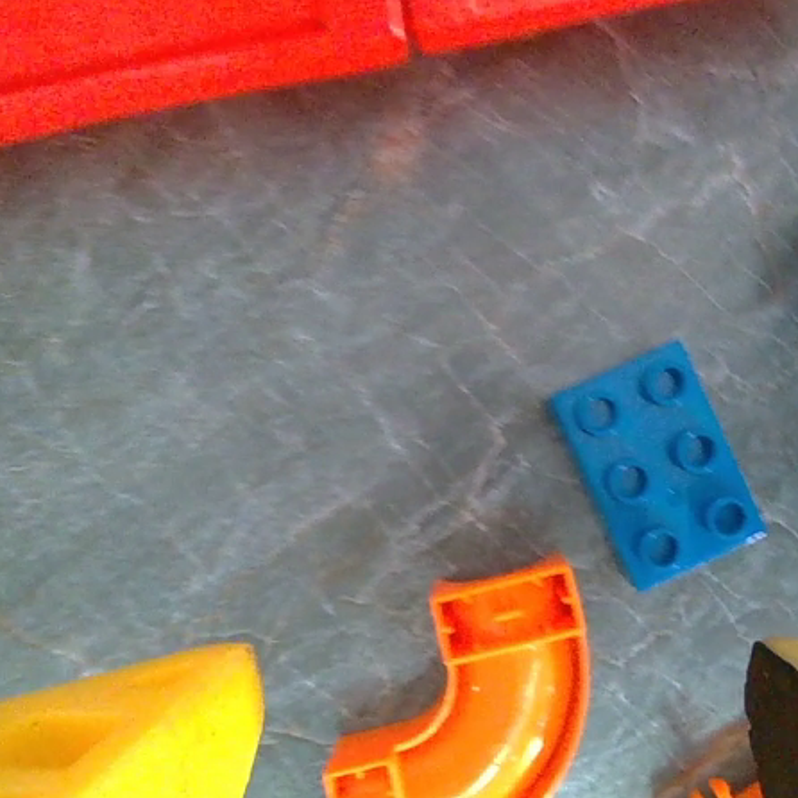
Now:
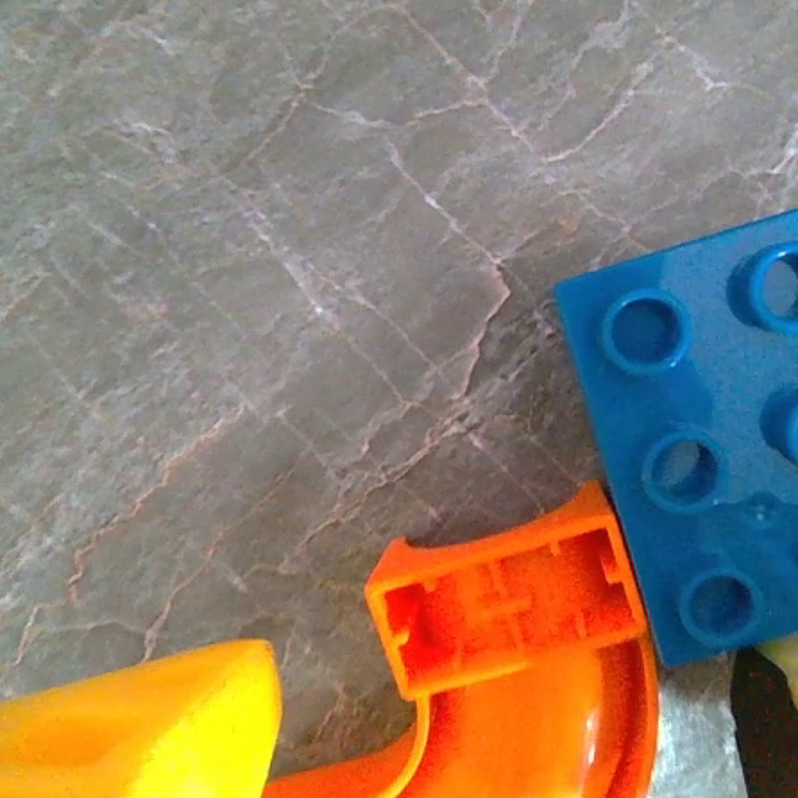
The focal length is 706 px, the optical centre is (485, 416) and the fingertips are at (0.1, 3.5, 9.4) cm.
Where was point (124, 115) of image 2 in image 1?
[292, 329]
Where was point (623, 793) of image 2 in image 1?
[568, 738]
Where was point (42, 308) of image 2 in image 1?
[228, 435]
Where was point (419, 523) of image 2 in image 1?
[444, 574]
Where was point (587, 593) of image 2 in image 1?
[552, 609]
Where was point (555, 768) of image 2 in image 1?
[528, 717]
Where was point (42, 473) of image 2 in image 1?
[212, 534]
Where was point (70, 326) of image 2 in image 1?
[244, 446]
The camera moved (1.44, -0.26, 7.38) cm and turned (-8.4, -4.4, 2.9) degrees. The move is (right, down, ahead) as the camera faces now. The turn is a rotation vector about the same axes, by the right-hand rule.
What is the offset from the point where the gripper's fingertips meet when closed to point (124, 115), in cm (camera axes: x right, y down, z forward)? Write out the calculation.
Same point in image 1: (292, 329)
Lens distortion: small
Without the rotation = (292, 329) rotated by (8.4, 4.4, -2.9) degrees = (338, 233)
Parallax in x = 338 − 124 = 214 px
Pixels from centre = 338 − 485 = -147 px
Depth = (focal length × move right − pixels from centre × move ahead) ÷ parallax = (706 × 1.44 − (-147) × 7.38) ÷ 214 = (1016.64 − (-1084.86)) ÷ 214 = 2101.5 ÷ 214 = 9.8 cm
Right of the camera = (x − centre x) × depth ÷ focal length = (124 − 485) × 9.8 ÷ 706 = -5.0 cm
Down from the camera = (y − centre y) × depth ÷ focal length = (115 − 416) × 9.8 ÷ 706 = -4.2 cm
From the fingertips = (right, down, depth) − fingertips = (-5.0, -4.2, 9.8) − (0.1, 3.5, 9.4) = (-5.1, -7.7, 0.4) cm
Between the fingers? no
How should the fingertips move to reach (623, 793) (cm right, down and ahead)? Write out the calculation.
Same point in image 1: (568, 738)
Lens distortion: small
Without the rotation = (568, 738) rotated by (8.4, 4.4, -2.9) degrees = (631, 617)
Parallax in y = 617 − 793 = -176 px
Pixels from centre = 617 − 416 = 201 px
Depth = (focal length × move down − pixels from centre × move ahead) ÷ parallax = (706 × (-0.26) − 201 × 7.38) ÷ (-176) = (-183.56 − 1483.38) ÷ (-176) = -1666.94 ÷ (-176) = 9.5 cm
Right of the camera = (x − centre x) × depth ÷ focal length = (623 − 485) × 9.5 ÷ 706 = 1.9 cm
Down from the camera = (y − centre y) × depth ÷ focal length = (793 − 416) × 9.5 ÷ 706 = 5.1 cm
From the fingertips = (right, down, depth) − fingertips = (1.9, 5.1, 9.5) − (0.1, 3.5, 9.4) = (1.8, 1.6, 0.1) cm
Between the fingers? maybe
